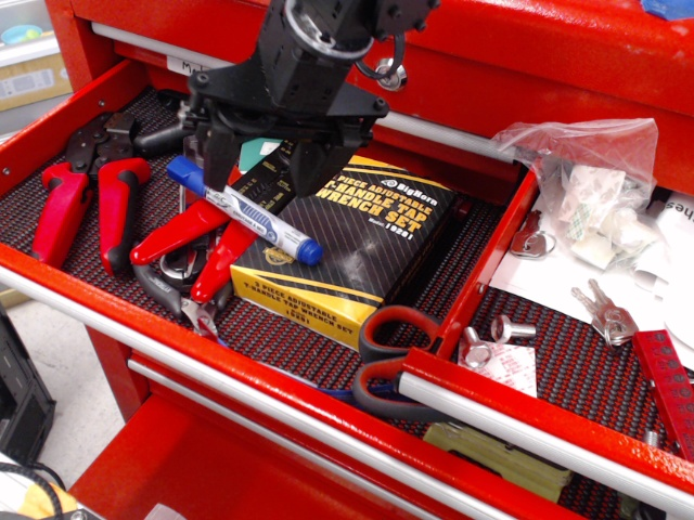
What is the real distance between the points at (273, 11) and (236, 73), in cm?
3.2
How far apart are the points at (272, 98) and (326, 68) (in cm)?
3.0
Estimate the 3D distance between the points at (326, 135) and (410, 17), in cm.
8.6
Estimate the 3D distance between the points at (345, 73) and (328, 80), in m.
0.009
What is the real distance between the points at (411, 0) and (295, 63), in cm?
5.5
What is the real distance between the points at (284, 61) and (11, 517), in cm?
21.9
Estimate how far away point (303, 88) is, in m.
0.297
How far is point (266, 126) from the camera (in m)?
0.325
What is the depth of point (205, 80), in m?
0.296
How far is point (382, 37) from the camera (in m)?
0.273
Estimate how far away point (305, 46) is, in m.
0.270
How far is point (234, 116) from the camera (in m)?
0.317
